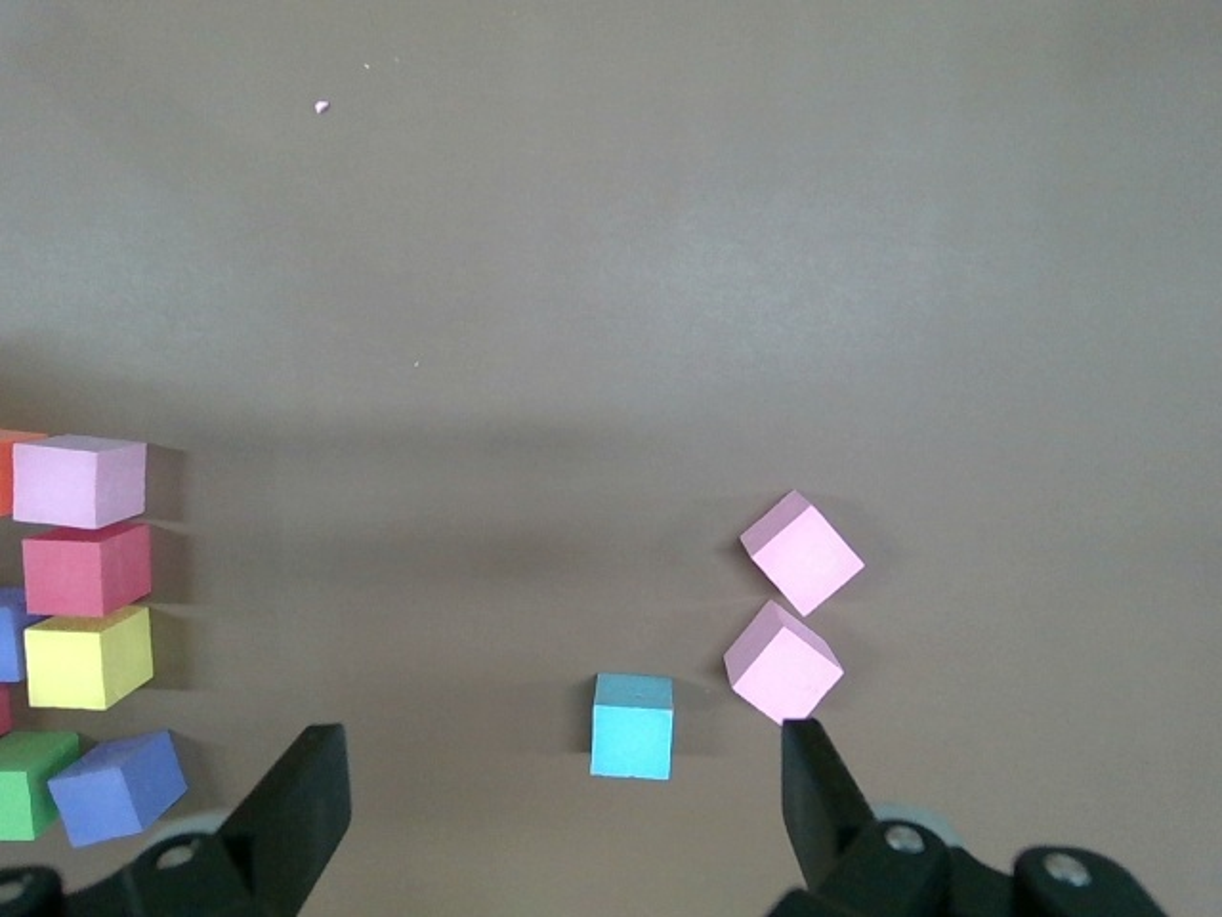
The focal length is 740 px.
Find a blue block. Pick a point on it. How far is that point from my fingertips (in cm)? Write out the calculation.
Where the fingertips would meet: at (566, 730), depth: about 16.4 cm
Blue block: at (634, 705), depth: about 56.8 cm
Ahead = object depth - fingertip depth = 56.8 - 16.4 = 40.4 cm
Right of the fingertips: about 2.6 cm
Down from the fingertips: about 12.8 cm
Total distance = sqrt(ahead^2 + right^2 + down^2) = sqrt(40.4^2 + 2.6^2 + 12.8^2) = 42.5 cm
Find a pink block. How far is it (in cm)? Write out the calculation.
Location: (795, 545)
Edge pixels: (767, 514), (833, 590)
Size in pixels = sqrt((833 - 767)^2 + (590 - 514)^2) = 101 px
Real size: about 7.5 cm
Distance from the camera = focal length * real size / size in pixels = 740 * 7.5 / 101 = 55.0 cm
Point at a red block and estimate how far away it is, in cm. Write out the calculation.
Location: (83, 574)
Edge pixels: (85, 529), (92, 615)
Size in pixels = sqrt((92 - 85)^2 + (615 - 529)^2) = 86 px
Real size: about 6.5 cm
Distance from the camera = focal length * real size / size in pixels = 740 * 6.5 / 86 = 55.9 cm
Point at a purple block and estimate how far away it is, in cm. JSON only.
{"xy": [79, 482], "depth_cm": 54.3}
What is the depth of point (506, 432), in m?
0.589
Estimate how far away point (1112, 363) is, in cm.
56.8
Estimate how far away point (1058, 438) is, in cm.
57.8
